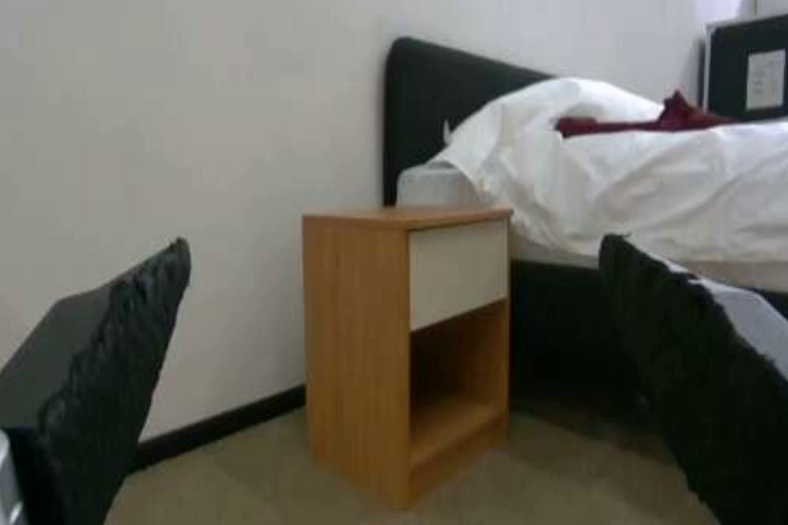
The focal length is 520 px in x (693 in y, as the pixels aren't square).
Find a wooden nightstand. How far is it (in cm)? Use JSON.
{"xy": [407, 283], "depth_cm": 96.4}
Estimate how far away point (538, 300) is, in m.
1.254
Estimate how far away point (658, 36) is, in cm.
314.5
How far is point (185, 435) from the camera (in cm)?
122.9
